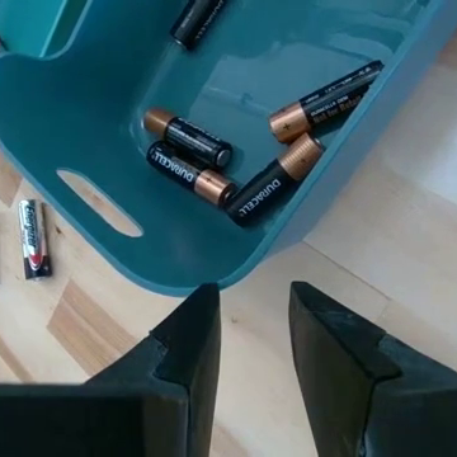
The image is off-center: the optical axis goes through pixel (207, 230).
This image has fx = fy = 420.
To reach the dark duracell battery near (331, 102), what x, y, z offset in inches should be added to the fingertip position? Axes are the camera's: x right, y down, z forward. (1.5, -2.8, 2.3)
